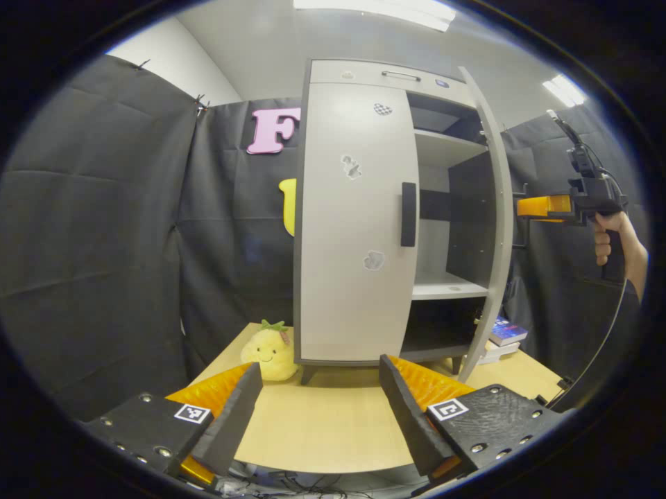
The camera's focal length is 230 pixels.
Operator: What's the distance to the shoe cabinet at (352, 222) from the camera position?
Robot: 18.7 in
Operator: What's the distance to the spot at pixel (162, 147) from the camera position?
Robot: 25.8 in
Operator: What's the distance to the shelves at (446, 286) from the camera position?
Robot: 23.8 in
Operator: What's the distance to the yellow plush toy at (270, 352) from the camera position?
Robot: 21.5 in
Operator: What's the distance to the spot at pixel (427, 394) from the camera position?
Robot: 3.5 in
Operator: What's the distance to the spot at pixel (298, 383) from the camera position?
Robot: 22.2 in
